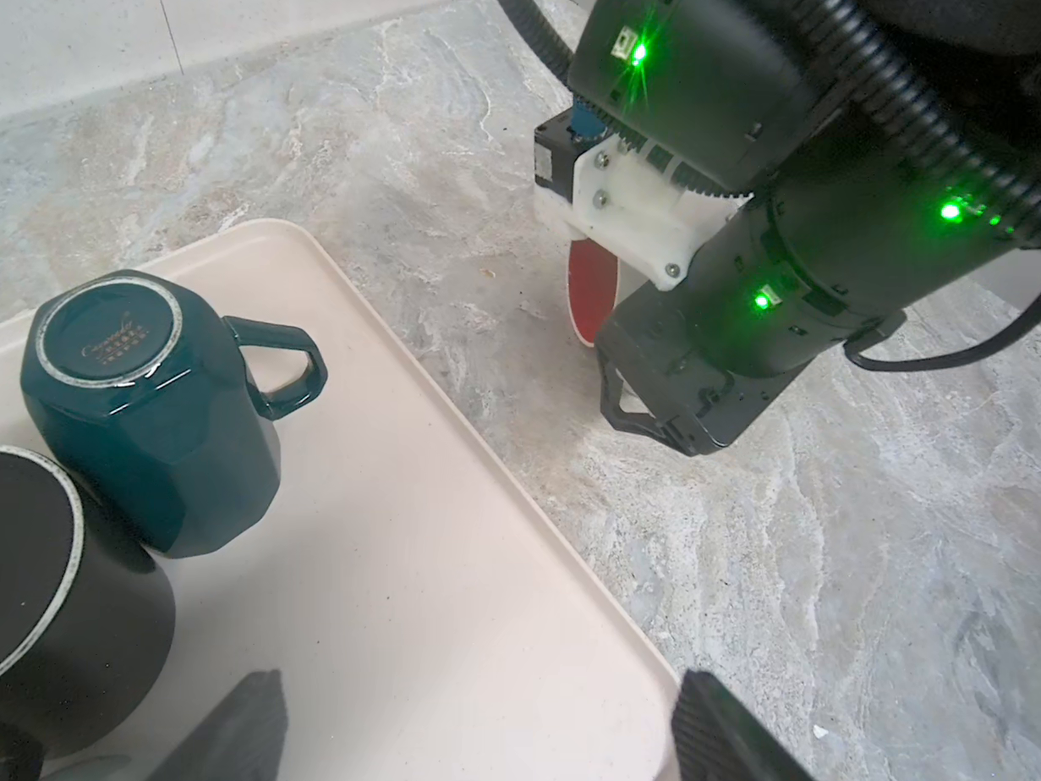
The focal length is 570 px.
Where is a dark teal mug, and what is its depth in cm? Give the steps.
Location: (147, 405)
Opposite edges: (110, 503), (202, 300)
Span in pixels = √((202 - 110)² + (503 - 300)²) = 223 px
Physical span ≈ 7.9 cm
Distance = focal length × physical span / span in pixels = 570 × 7.9 / 223 = 20.2 cm
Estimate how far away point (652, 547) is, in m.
0.301
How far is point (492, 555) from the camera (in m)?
0.286
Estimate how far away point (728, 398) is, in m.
0.213
